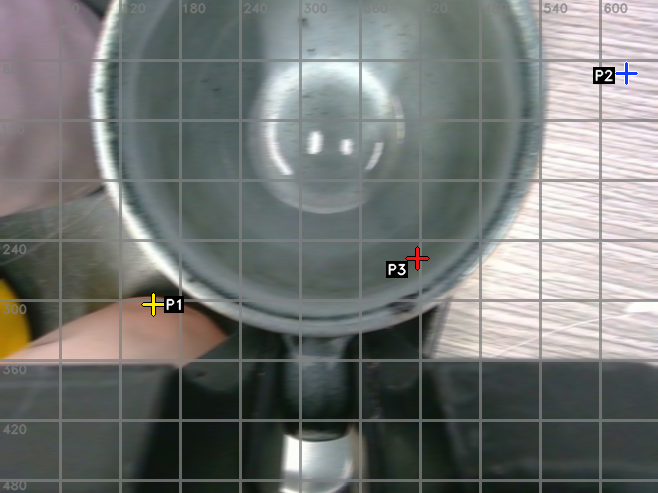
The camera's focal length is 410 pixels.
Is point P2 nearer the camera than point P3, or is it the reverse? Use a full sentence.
In the depth comparison of point P2 and point P3, the closer one is point P3.

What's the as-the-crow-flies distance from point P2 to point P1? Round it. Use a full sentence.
The segment joining point P2 and point P1 has a length of 20cm.

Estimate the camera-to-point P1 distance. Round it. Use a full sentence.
The camera is separated from point P1 by 17cm.

